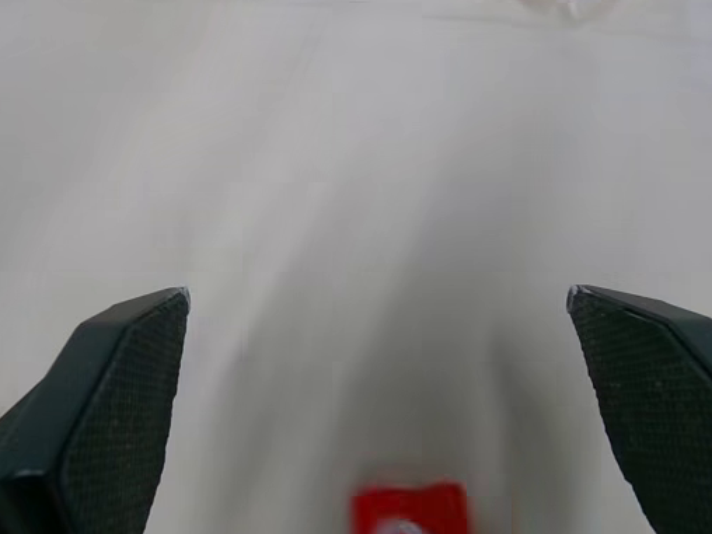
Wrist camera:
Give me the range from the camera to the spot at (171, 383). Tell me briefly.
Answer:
I'd say 90 mm.
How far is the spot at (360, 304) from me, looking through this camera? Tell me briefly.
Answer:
Somewhere near 178 mm.
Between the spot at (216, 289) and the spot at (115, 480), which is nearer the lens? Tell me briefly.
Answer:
The spot at (115, 480) is nearer the lens.
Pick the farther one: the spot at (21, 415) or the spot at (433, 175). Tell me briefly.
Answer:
Probably the spot at (433, 175).
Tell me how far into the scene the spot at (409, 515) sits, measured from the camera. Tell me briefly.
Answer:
Looks like 133 mm.
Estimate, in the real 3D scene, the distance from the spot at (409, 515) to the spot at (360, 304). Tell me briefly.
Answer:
66 mm or so.
